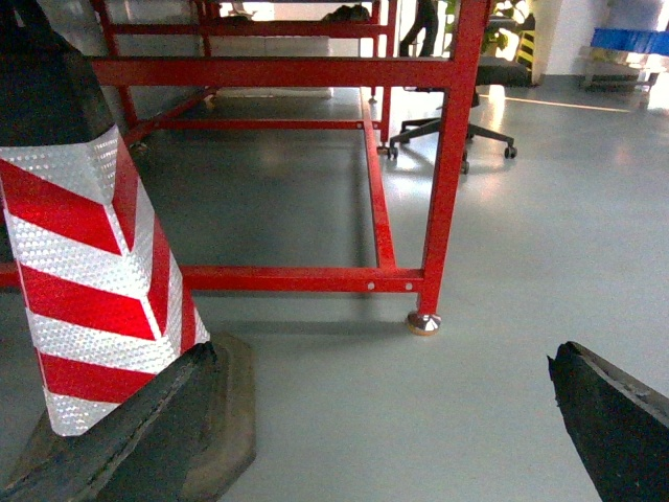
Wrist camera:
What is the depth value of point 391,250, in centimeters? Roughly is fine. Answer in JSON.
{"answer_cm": 101}
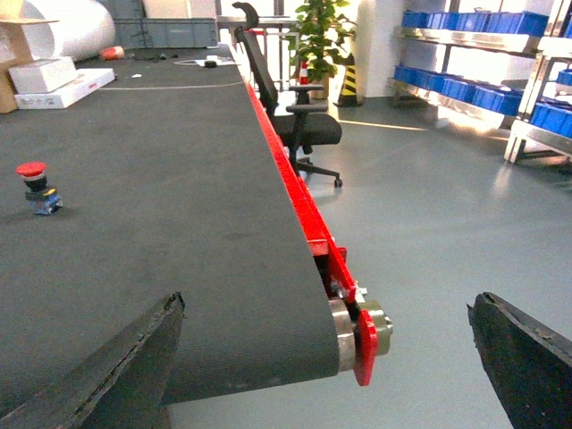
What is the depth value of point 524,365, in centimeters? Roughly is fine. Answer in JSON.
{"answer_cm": 8}
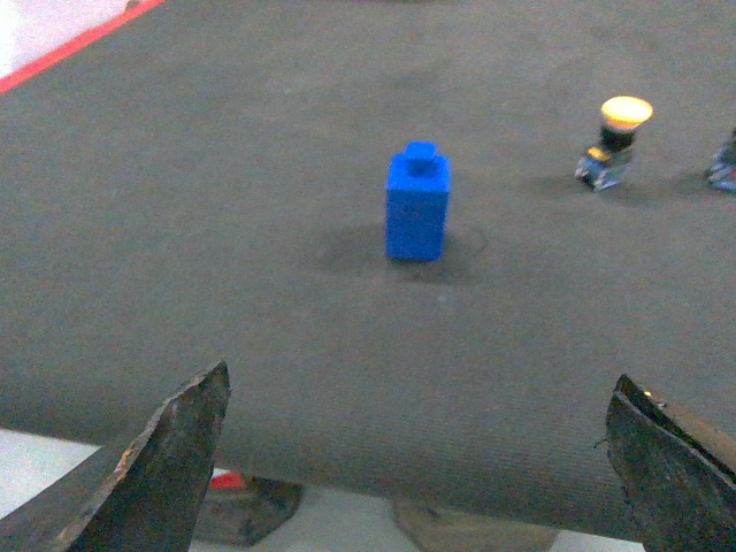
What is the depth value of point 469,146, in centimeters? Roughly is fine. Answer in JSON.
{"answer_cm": 52}
